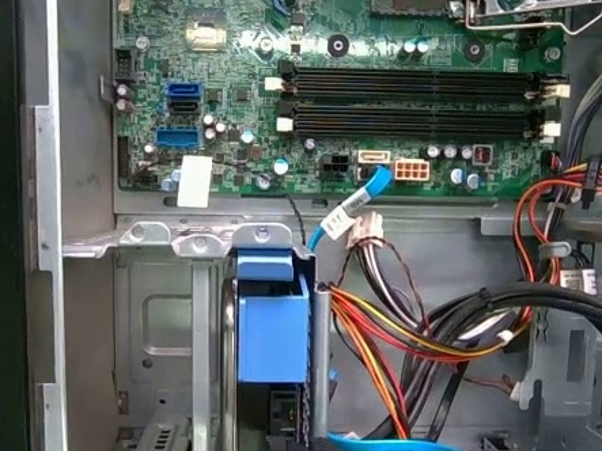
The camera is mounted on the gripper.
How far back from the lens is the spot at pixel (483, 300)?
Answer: 10.6 inches
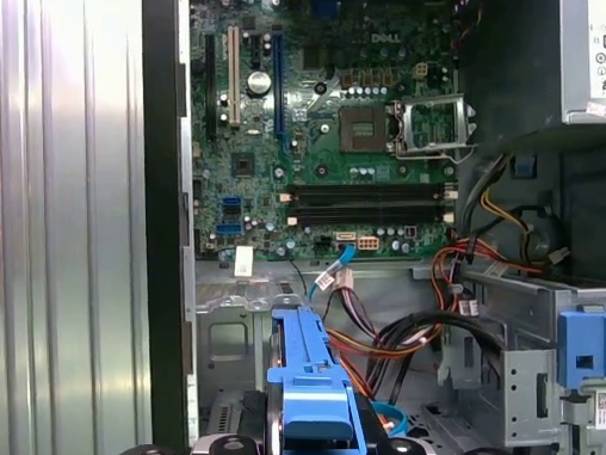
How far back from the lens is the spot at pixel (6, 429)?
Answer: 16.6 inches
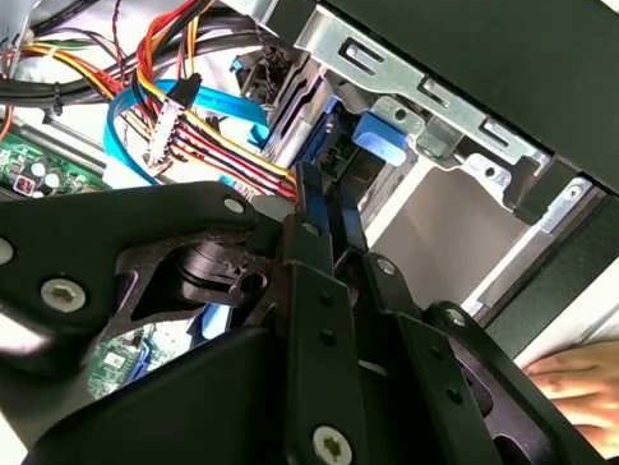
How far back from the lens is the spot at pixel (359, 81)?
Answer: 5.5 inches
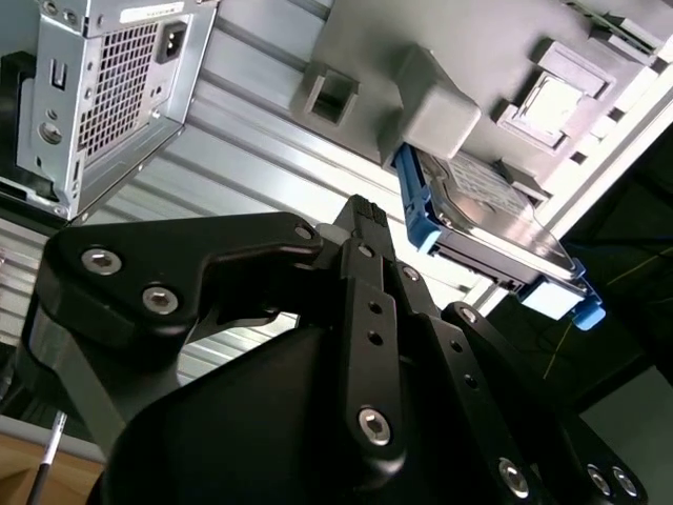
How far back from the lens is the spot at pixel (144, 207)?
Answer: 15.4 inches
